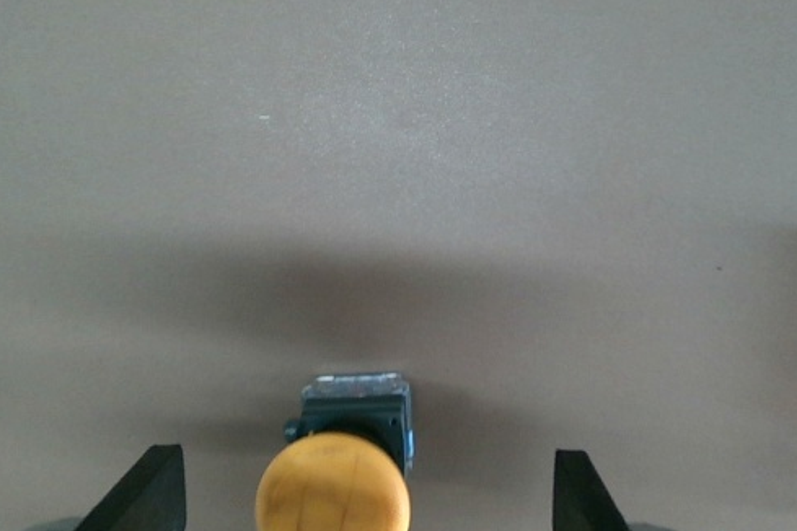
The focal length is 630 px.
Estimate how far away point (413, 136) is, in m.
0.23
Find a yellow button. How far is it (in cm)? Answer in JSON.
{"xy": [334, 512], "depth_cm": 15.6}
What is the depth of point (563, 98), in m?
0.23
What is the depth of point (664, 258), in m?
0.24
